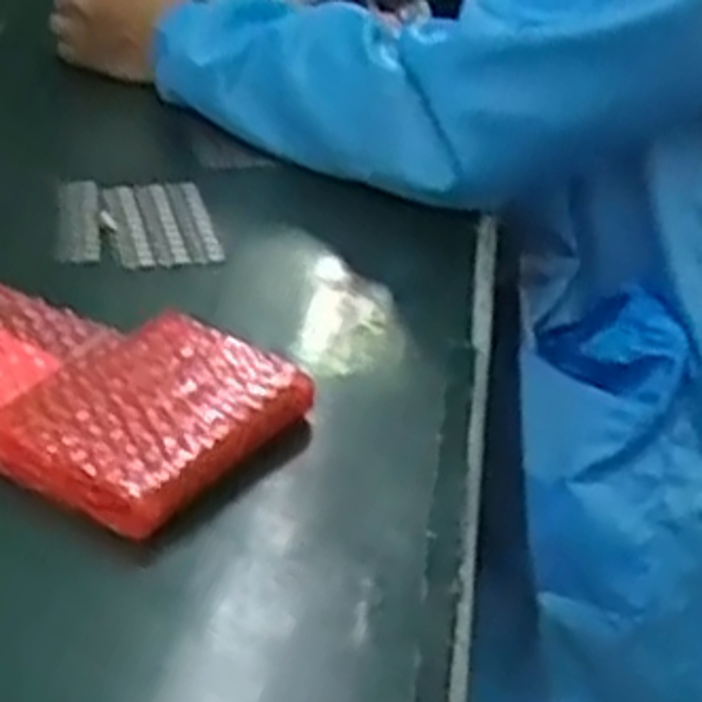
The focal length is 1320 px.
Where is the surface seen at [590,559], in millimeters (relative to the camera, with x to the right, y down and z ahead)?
(160, 139, 886)

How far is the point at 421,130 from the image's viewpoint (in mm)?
779

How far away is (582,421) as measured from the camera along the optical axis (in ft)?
2.845

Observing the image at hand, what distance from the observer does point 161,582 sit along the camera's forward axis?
1.710ft

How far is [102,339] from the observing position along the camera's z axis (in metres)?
0.656

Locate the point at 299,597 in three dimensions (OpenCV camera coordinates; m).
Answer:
(-0.021, 0.098, 0.522)

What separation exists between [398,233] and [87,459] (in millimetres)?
322

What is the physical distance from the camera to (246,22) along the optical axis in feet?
2.813

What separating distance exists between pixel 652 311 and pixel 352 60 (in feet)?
0.798

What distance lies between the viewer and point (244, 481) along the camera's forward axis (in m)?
0.588

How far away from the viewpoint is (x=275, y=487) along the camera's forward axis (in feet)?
1.930

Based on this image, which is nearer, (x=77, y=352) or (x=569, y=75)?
(x=77, y=352)

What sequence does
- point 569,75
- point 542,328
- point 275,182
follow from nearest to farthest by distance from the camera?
point 569,75 → point 275,182 → point 542,328

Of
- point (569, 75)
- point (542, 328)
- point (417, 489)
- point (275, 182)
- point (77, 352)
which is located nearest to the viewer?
point (417, 489)

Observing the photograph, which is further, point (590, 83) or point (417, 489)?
point (590, 83)

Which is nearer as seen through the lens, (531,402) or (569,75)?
(569,75)

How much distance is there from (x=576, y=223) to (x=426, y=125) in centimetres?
13.4

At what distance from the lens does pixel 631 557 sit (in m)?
0.887

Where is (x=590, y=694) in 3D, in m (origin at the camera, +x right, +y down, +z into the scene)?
(0.173, 0.247, 0.948)

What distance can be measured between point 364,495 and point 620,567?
356 mm

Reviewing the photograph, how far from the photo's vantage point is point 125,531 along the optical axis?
21.35 inches

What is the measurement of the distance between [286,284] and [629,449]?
263 mm

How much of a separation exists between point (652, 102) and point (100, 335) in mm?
342
